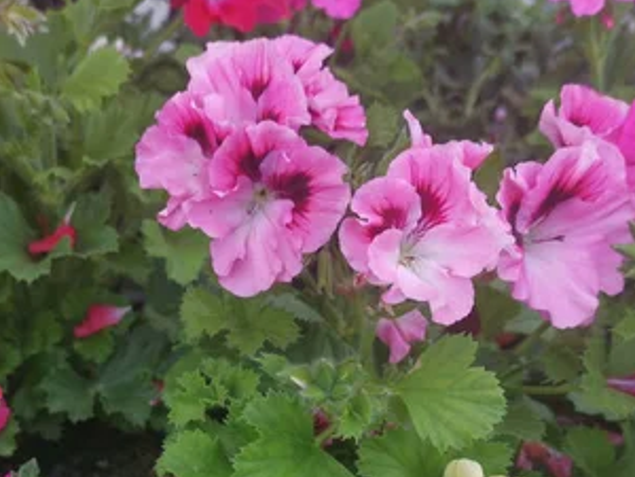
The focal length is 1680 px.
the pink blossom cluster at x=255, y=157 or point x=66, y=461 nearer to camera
pink blossom cluster at x=255, y=157
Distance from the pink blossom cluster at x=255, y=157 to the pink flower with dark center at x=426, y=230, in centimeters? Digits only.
6.3
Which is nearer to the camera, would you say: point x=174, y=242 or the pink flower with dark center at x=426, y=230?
pink flower with dark center at x=426, y=230
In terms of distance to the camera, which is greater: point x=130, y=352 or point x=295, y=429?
point x=130, y=352
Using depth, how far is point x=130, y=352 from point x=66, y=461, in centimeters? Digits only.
7.7
